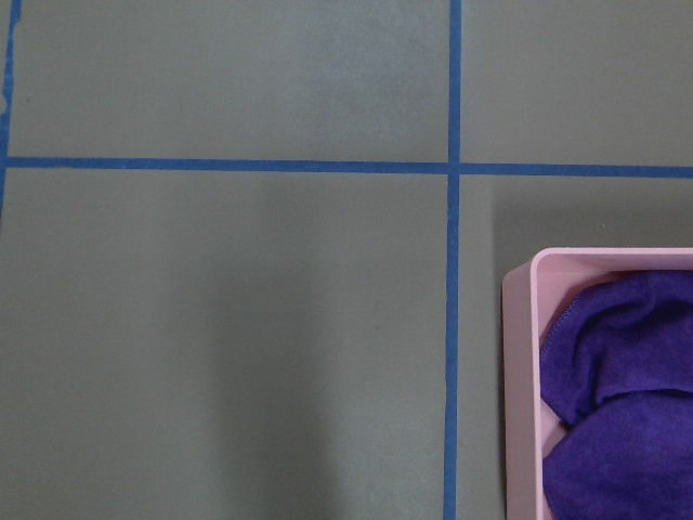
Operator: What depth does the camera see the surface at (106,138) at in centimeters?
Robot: 44.2
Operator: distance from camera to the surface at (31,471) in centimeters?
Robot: 42.2
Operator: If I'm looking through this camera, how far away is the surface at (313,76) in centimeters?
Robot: 44.0
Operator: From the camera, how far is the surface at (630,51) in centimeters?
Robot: 43.2
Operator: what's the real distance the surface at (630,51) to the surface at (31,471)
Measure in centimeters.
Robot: 62.6
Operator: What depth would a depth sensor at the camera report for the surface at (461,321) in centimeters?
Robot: 42.0
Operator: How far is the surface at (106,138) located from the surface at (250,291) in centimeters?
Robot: 18.8
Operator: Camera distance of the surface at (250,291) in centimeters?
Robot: 42.7
